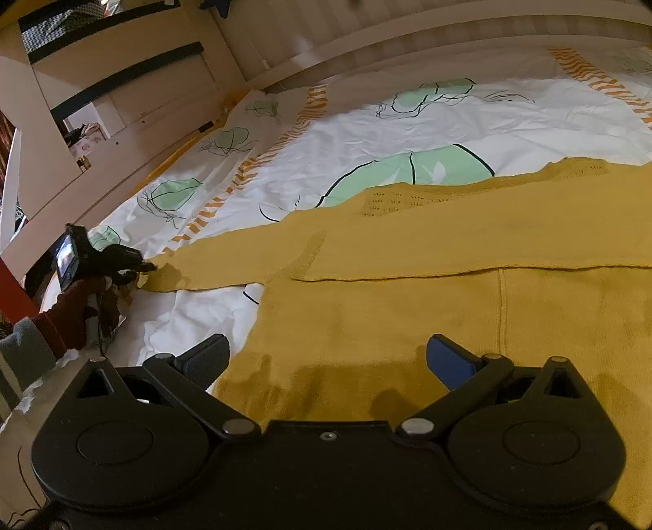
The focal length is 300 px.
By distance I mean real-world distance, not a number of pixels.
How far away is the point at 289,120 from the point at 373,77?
0.30 metres

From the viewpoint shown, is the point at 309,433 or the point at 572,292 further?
the point at 572,292

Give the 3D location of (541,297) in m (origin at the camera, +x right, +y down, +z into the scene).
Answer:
(0.126, 0.017, 0.148)

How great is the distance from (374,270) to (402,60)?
0.92 metres

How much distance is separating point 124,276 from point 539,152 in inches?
21.60

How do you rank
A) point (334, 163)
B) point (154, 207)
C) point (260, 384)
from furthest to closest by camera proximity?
1. point (154, 207)
2. point (334, 163)
3. point (260, 384)

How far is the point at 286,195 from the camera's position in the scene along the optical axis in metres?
0.46

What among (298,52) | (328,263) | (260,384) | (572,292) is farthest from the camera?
(298,52)

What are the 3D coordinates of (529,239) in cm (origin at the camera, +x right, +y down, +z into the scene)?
(14.2, -2.0, 18.1)

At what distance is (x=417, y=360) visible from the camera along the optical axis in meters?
0.16

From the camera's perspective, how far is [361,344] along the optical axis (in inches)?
7.41

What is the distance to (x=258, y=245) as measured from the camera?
359mm

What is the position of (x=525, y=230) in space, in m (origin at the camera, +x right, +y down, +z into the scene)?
(0.145, -0.028, 0.189)

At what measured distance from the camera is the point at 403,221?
27.2cm

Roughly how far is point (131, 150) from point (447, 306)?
1.07 metres

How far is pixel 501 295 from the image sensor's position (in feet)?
0.54

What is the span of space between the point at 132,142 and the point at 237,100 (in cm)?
45.8

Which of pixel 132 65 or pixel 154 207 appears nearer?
pixel 154 207

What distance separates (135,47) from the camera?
2.379 ft

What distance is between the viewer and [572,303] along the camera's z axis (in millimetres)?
133

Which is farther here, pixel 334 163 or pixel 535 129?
pixel 334 163

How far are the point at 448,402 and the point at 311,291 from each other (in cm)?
19.2

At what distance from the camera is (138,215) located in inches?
23.87
